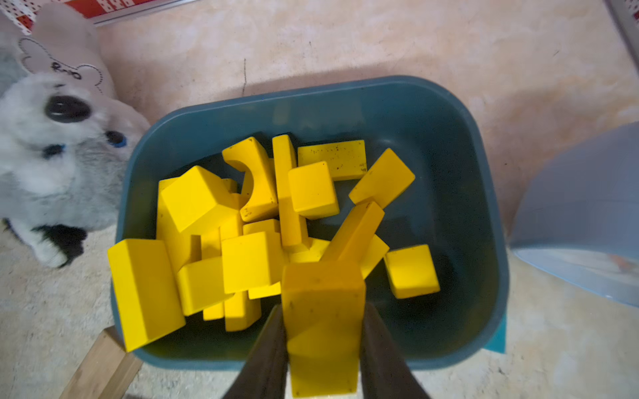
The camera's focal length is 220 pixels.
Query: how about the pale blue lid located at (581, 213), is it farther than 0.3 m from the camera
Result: nope
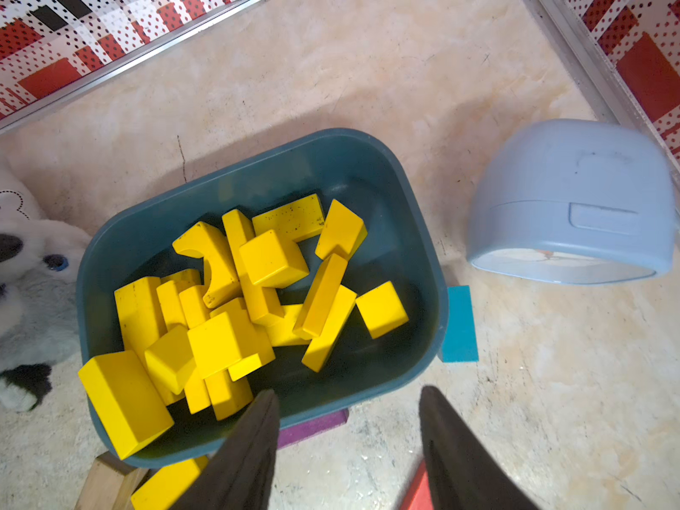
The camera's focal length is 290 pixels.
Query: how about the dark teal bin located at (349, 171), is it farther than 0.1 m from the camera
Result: yep
